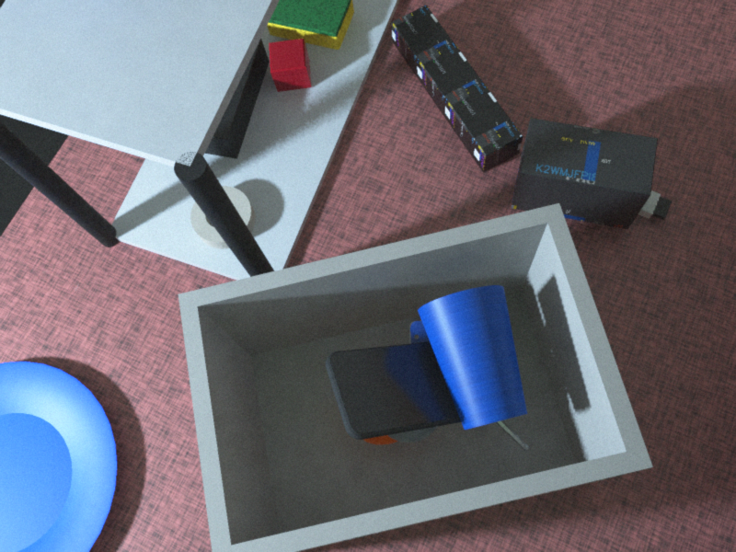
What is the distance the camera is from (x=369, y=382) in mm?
521

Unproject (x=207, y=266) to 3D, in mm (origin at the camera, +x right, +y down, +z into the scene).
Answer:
(-165, -10, 713)

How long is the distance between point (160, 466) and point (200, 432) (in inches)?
7.62

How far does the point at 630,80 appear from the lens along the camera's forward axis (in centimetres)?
75.5

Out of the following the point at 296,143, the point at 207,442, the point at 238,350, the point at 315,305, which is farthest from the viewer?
the point at 296,143

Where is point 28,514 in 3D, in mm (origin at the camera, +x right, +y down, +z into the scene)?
(-318, 224, 650)

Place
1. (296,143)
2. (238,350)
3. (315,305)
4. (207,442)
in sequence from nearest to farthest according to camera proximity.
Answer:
1. (207,442)
2. (315,305)
3. (238,350)
4. (296,143)

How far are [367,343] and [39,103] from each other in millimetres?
354

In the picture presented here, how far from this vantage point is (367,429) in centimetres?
49.6

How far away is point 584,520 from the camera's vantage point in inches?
24.07

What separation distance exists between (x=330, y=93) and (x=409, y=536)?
0.47 metres

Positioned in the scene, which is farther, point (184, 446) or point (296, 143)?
point (296, 143)

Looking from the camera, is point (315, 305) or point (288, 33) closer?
point (315, 305)

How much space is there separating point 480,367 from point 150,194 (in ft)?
1.39

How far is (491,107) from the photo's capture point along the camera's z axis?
71.6 centimetres

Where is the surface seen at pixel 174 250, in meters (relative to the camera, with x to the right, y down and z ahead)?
(-0.201, -0.026, 0.722)

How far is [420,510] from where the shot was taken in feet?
1.53

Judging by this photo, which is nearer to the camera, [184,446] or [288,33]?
[184,446]

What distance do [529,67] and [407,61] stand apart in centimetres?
13.6

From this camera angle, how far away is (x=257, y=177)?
743 mm

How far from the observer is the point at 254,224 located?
723 mm

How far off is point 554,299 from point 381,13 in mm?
424

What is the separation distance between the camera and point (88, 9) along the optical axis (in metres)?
0.51
